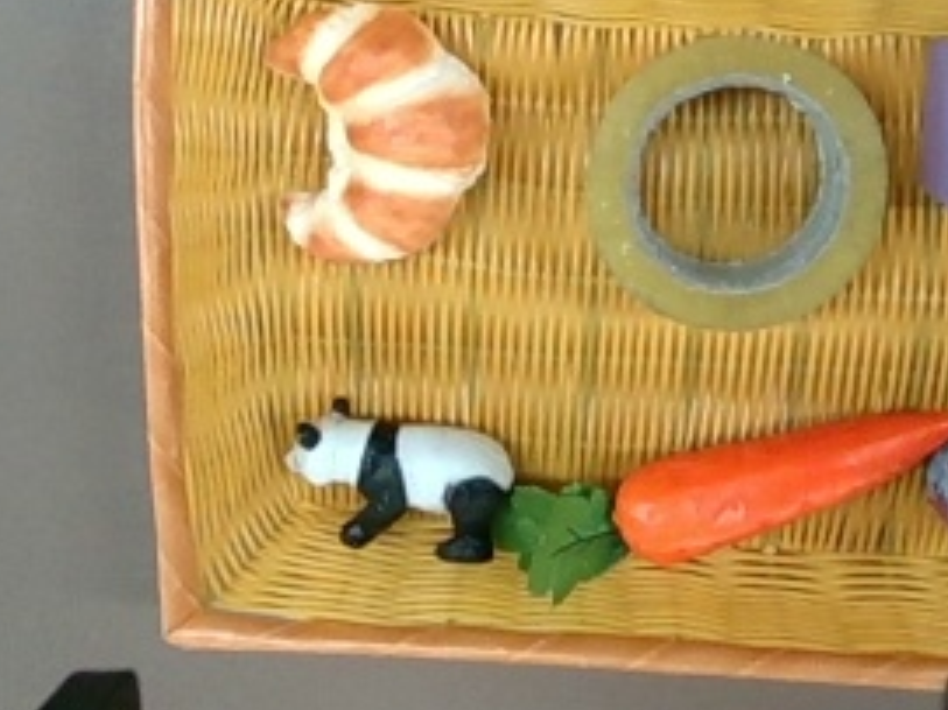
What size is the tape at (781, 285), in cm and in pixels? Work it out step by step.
True size ~ 10.9 cm
Edges: (589, 181), (886, 181)
Size in pixels = 886 - 589 = 297 px
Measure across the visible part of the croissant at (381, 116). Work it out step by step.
True size ~ 9.4 cm
Edges: (370, 6), (396, 256)
Size in pixels = sqrt((396 - 370)**2 + (256 - 6)**2) = 251 px
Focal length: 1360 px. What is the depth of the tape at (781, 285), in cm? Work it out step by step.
Depth = focal length * true size / size in pixels = 1360 * 10.9 / 297 = 49.9 cm
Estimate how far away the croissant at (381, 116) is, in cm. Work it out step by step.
Depth = focal length * true size / size in pixels = 1360 * 9.4 / 251 = 50.9 cm
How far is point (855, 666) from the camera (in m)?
0.51
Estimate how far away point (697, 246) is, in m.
0.56
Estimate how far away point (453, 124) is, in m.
0.50
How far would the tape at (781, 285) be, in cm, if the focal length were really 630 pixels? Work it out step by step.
Depth = focal length * true size / size in pixels = 630 * 10.9 / 297 = 23.1 cm
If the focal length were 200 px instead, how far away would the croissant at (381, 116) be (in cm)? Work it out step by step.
Depth = focal length * true size / size in pixels = 200 * 9.4 / 251 = 7.5 cm
